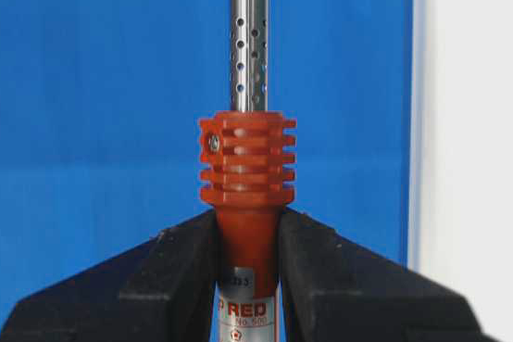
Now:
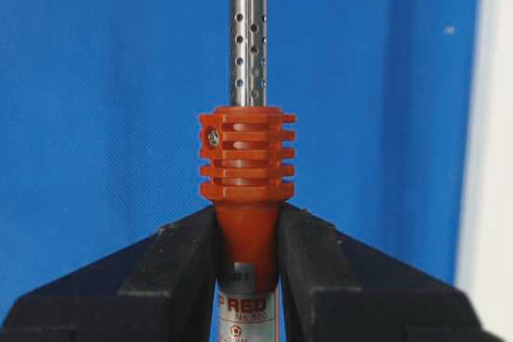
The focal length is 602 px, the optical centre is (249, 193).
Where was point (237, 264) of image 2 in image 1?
moved
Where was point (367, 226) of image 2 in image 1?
[314, 10]
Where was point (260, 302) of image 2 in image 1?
moved
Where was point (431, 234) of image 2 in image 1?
[370, 13]
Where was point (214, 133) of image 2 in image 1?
moved
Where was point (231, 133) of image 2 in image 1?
moved
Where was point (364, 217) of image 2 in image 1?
[310, 1]
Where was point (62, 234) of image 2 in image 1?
[48, 38]
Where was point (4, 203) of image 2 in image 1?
out of view
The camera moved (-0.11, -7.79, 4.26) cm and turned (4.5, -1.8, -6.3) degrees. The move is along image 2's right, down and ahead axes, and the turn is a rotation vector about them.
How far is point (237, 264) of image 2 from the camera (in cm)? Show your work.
Same point in image 1: it moved, so can't triangulate
Estimated depth ~ 15.0 cm
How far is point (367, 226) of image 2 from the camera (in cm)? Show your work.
Same point in image 1: (314, 10)
Lens distortion: small
Without the rotation = (314, 10) rotated by (-4.5, 1.8, 6.3) degrees = (349, 69)
Parallax in y = 69 - 226 = -157 px
Pixels from centre = 69 - 193 = -124 px
Depth = (focal length * move down - pixels from centre * move ahead) / parallax = (602 * (-7.79) - (-124) * 4.26) / (-157) = (-4689.58 - (-528.24)) / (-157) = -4161.34 / (-157) = 26.5 cm
